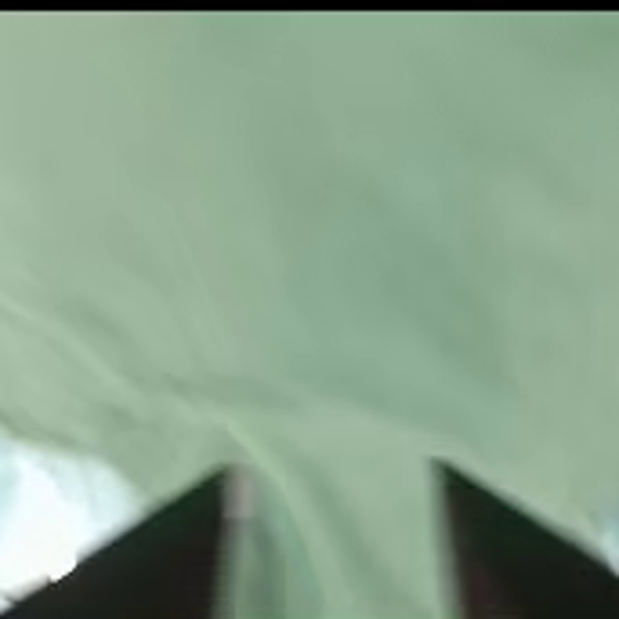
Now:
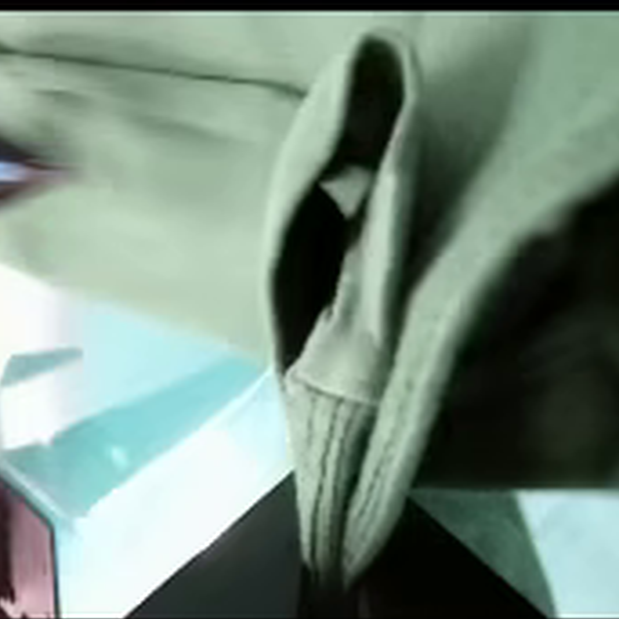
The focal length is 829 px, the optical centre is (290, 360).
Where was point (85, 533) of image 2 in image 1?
out of view
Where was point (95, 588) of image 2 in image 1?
out of view
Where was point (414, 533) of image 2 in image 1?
on the gripper
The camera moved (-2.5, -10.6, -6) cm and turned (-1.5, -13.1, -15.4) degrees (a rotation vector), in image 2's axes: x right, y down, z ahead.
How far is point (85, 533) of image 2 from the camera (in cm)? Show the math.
In image 1: out of view, so can't triangulate
Depth by eye ≈ 71.4 cm
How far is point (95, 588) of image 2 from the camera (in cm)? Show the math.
In image 1: out of view, so can't triangulate
Depth by eye ≈ 72.8 cm
